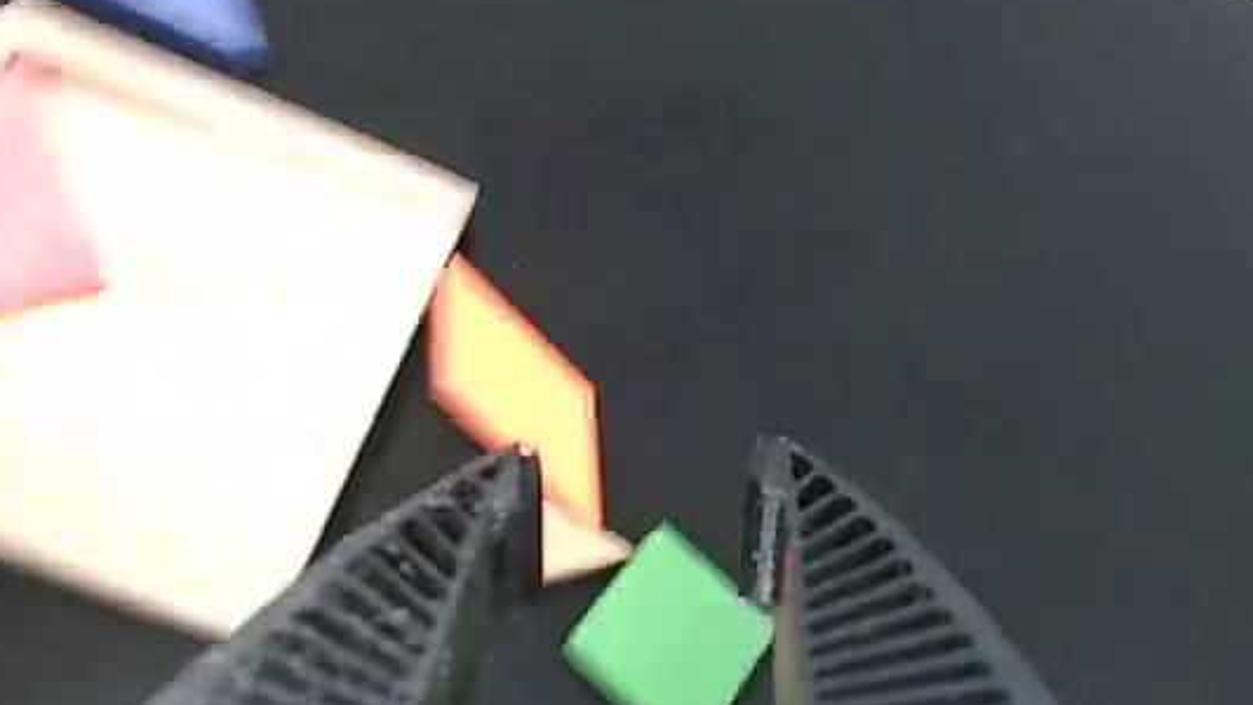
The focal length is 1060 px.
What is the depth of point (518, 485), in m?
0.120
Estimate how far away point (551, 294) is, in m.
0.264
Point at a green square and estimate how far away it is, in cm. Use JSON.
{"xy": [671, 640], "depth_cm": 23.4}
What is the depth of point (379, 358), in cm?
24.0
